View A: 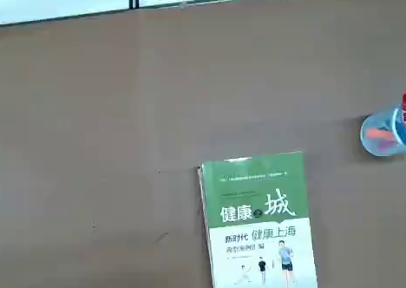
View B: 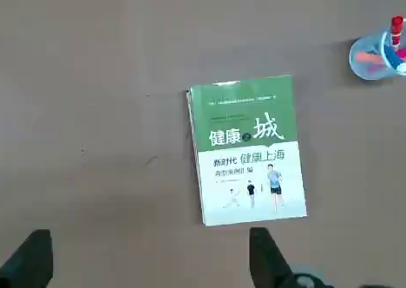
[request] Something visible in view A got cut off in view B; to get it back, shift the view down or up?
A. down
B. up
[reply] B.
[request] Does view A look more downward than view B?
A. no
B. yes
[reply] A.
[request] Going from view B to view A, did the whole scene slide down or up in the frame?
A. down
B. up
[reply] A.
